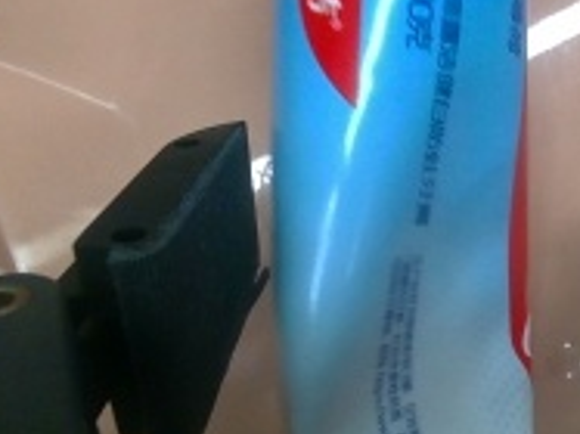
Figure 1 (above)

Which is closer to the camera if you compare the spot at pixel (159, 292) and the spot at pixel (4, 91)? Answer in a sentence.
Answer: Between the spot at pixel (159, 292) and the spot at pixel (4, 91), the one closer to the camera is the spot at pixel (159, 292).
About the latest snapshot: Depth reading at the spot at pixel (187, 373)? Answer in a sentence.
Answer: The depth of the spot at pixel (187, 373) is 8.9 cm.
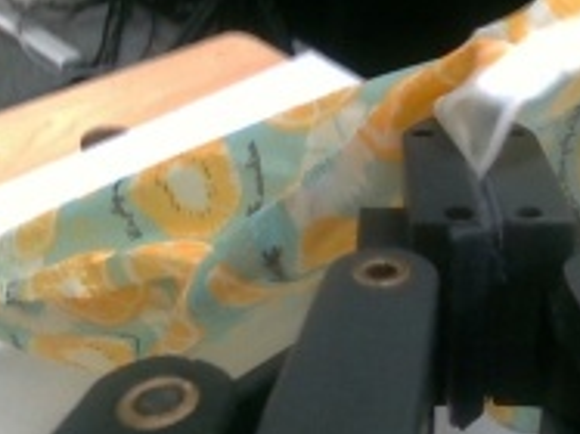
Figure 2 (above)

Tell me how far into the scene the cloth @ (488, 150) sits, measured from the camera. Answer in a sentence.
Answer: Measured from the camera, the cloth @ (488, 150) is 10.5 cm away.
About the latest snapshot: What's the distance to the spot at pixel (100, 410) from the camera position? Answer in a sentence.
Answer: Seen from the camera, the spot at pixel (100, 410) lies at a depth of 6.6 cm.
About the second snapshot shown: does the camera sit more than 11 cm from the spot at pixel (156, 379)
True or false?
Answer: false
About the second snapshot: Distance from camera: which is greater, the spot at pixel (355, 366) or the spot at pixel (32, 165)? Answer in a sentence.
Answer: Checking the spot at pixel (355, 366) against the spot at pixel (32, 165), the farther from the camera turns out to be the spot at pixel (32, 165).
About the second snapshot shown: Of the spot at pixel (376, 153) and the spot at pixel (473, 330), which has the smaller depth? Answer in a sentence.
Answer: Depth-wise, of the spot at pixel (376, 153) and the spot at pixel (473, 330), the nearer is the spot at pixel (473, 330).
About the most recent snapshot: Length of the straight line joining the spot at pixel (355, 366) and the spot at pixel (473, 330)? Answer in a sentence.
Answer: The 3D distance between the spot at pixel (355, 366) and the spot at pixel (473, 330) comes to 3.0 cm.
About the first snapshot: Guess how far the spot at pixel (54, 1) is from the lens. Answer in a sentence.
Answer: The depth of the spot at pixel (54, 1) is 14.6 cm.
